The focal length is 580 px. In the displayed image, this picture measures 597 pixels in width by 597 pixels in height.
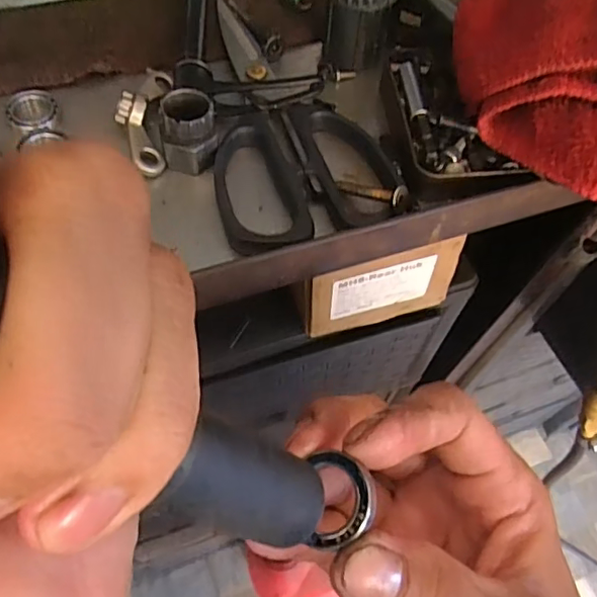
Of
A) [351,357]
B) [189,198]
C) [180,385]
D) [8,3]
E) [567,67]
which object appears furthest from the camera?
[351,357]

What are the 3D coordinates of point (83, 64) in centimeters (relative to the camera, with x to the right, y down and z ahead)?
(-11.0, -11.9, 29.3)

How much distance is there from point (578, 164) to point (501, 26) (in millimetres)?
73

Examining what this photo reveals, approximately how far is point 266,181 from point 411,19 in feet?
0.457

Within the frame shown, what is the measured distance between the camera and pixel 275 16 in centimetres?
32.5

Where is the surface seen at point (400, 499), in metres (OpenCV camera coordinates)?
(0.037, 0.073, 0.208)

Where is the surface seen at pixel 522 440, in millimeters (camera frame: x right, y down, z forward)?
(445, 282, 1141)

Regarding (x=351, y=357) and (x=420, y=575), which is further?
(x=351, y=357)

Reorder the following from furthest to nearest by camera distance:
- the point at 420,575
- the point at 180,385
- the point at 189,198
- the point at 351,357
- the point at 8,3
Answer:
the point at 351,357 → the point at 8,3 → the point at 189,198 → the point at 420,575 → the point at 180,385

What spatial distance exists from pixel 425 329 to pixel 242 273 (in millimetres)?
217

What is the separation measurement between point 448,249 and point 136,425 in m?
0.258

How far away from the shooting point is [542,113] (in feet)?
0.746

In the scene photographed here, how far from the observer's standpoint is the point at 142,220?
0.078 meters

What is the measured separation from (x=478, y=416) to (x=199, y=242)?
0.133m

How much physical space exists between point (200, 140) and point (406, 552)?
18.6 cm

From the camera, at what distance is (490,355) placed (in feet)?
1.845

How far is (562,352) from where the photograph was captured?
50.5 centimetres

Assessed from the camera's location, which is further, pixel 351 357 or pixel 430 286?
pixel 351 357

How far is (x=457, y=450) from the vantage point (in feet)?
0.616

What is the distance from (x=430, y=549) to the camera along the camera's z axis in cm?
15.2

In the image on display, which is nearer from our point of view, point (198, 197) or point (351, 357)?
point (198, 197)

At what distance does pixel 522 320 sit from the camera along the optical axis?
1.636 ft

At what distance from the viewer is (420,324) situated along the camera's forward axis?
402 millimetres
